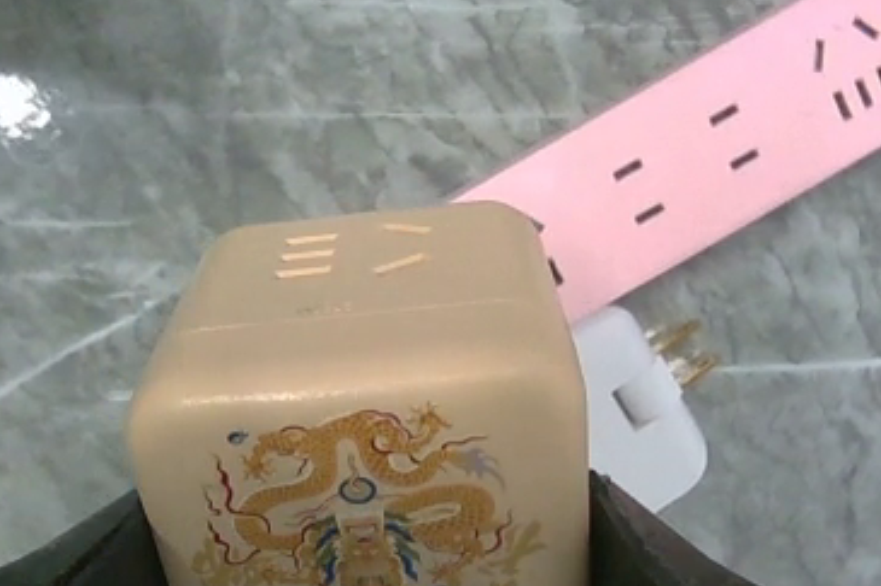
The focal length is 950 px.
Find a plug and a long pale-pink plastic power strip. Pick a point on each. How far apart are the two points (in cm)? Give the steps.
Plug: at (648, 440), depth ≈ 27.2 cm
Long pale-pink plastic power strip: at (846, 68), depth ≈ 24.0 cm
Gap in the image plane ≈ 10.6 cm
Depth gap = 27.2 - 24.0 = 3.2 cm
Straight-line distance = sqrt(gap in the image plane^2 + depth gap^2) = sqrt(10.6^2 + 3.2^2) = 11.1 cm
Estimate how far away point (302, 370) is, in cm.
11.2
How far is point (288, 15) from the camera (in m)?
0.249
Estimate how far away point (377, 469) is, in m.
0.114
